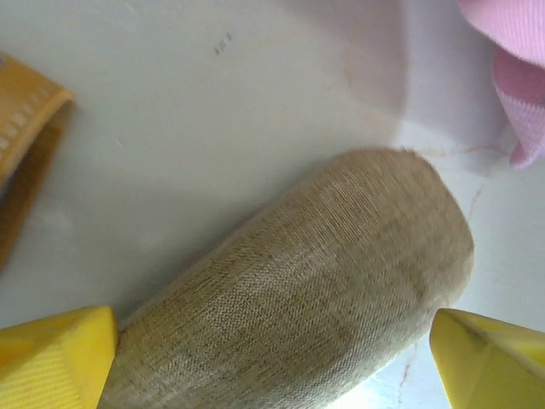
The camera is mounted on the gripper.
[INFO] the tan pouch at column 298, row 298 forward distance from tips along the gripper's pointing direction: 0.8 cm.
